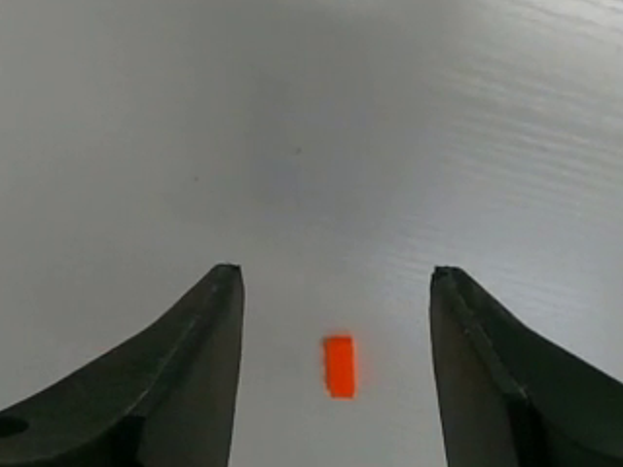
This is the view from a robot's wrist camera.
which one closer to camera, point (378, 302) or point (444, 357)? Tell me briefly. Point (444, 357) is closest.
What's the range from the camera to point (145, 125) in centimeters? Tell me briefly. Approximately 28.8 centimetres.
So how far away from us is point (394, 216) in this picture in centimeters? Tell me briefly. Point (394, 216) sits about 28.8 centimetres away.
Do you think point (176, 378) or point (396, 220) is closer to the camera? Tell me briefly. Going with point (176, 378).
